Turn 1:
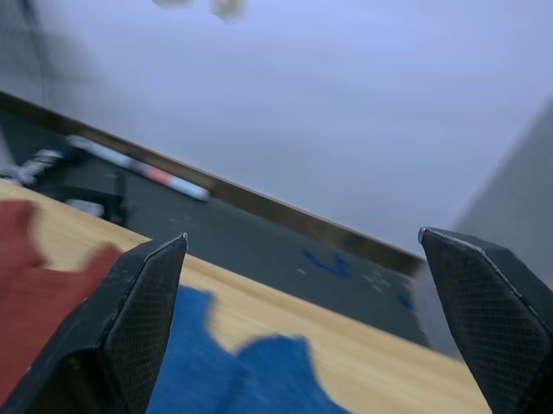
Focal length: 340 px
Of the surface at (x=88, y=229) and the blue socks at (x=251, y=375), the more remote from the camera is the surface at (x=88, y=229).
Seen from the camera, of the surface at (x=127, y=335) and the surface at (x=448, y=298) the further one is the surface at (x=448, y=298).
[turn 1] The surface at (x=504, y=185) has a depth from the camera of 87.7 centimetres.
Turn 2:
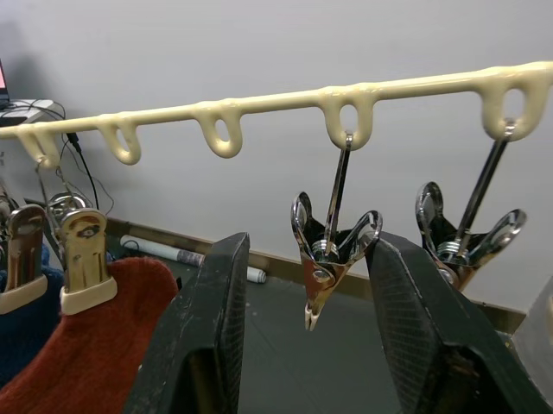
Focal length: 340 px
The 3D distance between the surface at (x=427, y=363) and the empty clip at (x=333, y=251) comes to 5.5 centimetres.
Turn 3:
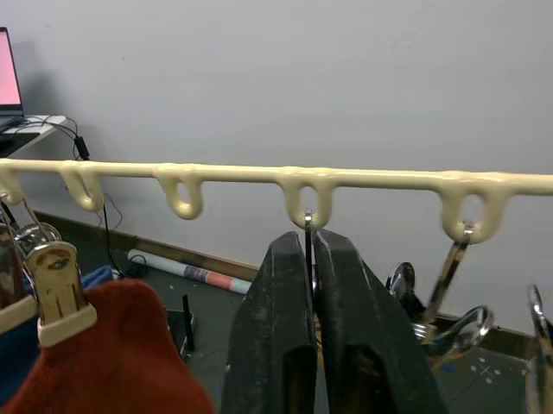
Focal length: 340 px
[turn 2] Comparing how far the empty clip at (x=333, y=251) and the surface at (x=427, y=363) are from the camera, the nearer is the surface at (x=427, y=363).
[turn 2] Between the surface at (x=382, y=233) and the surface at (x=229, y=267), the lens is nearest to the surface at (x=229, y=267).
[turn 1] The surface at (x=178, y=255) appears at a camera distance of 9.8 centimetres.
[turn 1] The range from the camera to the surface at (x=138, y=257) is 7.7 centimetres.
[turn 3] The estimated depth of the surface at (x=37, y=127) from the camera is 88.0 centimetres.
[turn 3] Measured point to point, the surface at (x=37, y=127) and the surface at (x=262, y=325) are 105.8 centimetres apart.
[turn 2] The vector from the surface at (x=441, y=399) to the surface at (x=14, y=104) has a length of 118.2 centimetres.
